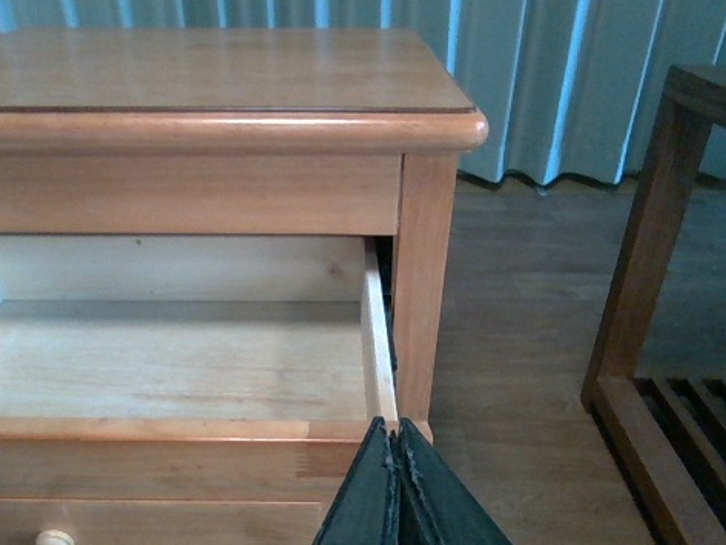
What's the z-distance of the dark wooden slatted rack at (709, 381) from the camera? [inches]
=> ~35.0 in
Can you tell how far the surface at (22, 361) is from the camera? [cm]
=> ~46.9 cm
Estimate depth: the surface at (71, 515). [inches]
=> ~11.3 in
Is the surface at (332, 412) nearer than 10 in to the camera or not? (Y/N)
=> N
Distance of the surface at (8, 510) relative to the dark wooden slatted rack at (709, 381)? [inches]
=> ~35.5 in
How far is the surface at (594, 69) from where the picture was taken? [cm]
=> ~160.7 cm
